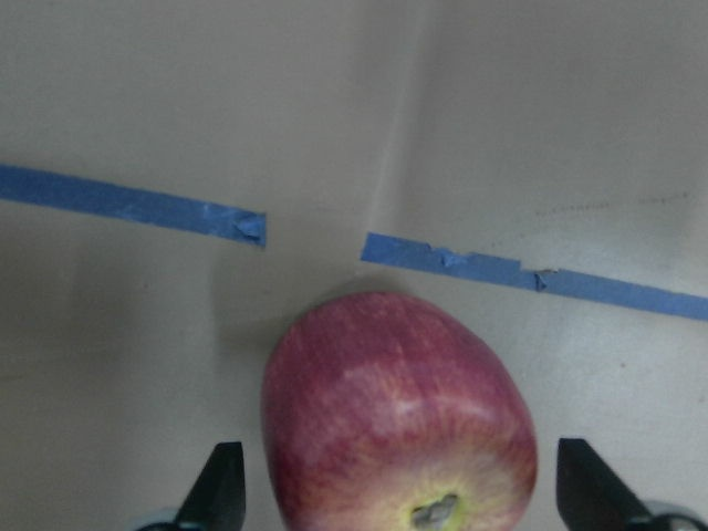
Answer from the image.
1. how much up/down does the arm need to go, in the end effector's frame, to face the red apple straight on
up: 22 millimeters
2. What's the camera's distance to the red apple?
approx. 126 millimeters
